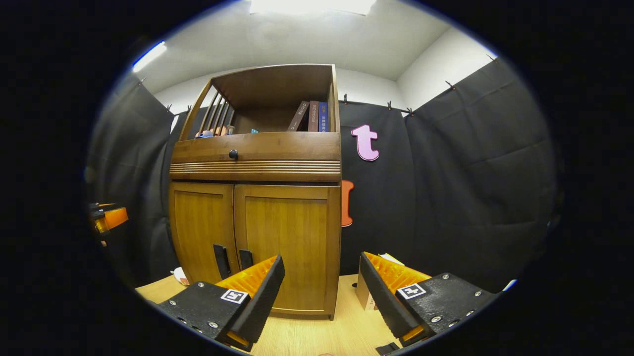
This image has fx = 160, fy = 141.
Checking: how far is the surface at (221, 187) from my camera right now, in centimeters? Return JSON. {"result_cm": 38.7}
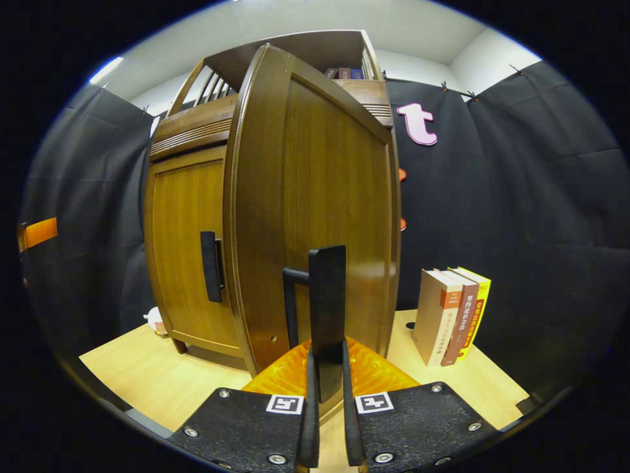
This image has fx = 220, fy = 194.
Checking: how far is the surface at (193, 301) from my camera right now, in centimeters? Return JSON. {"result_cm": 41.2}
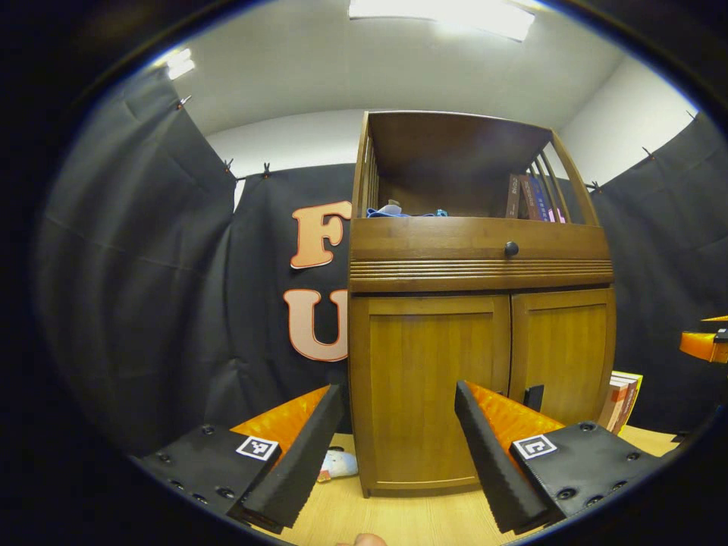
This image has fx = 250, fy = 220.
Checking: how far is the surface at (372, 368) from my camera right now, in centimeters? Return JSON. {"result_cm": 38.4}
